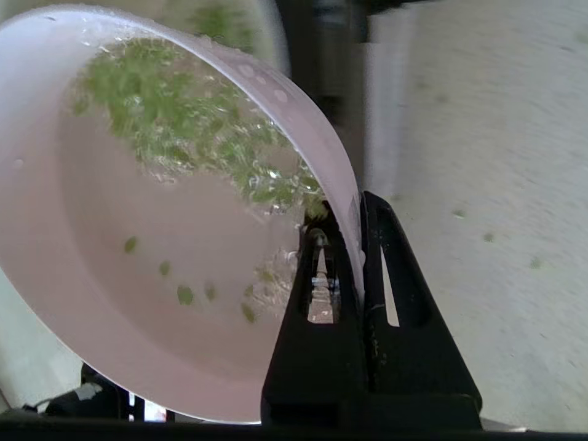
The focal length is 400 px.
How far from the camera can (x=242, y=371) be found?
0.631 ft

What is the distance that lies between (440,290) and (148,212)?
0.277m

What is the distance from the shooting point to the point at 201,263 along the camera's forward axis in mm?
209

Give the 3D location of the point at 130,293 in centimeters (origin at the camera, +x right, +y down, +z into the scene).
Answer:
(-8.4, 3.8, 20.7)

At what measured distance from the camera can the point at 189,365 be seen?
0.197 meters

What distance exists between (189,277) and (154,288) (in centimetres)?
1.9

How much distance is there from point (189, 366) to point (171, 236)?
0.217 ft

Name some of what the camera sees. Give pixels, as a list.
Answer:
- bowl (189, 128)

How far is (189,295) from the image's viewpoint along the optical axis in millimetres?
210

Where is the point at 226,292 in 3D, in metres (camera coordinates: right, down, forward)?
(-0.035, 0.037, 0.206)

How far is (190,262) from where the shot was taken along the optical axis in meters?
0.210

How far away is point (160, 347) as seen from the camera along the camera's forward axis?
7.95 inches

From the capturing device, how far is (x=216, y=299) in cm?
20.8

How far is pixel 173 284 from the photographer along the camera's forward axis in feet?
0.690
